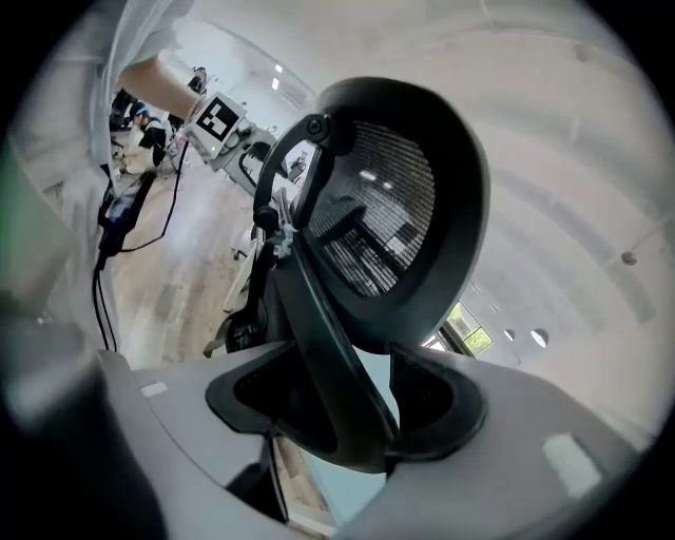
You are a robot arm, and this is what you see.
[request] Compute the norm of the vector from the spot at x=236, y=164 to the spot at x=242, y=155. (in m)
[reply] 0.018 metres
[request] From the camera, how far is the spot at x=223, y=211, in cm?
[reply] 179.2 centimetres
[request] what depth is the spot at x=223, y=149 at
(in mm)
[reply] 194 millimetres
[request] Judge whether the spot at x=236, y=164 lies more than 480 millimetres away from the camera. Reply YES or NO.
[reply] NO
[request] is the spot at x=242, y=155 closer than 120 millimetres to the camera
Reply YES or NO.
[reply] NO
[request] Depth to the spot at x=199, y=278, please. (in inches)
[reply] 40.0 inches
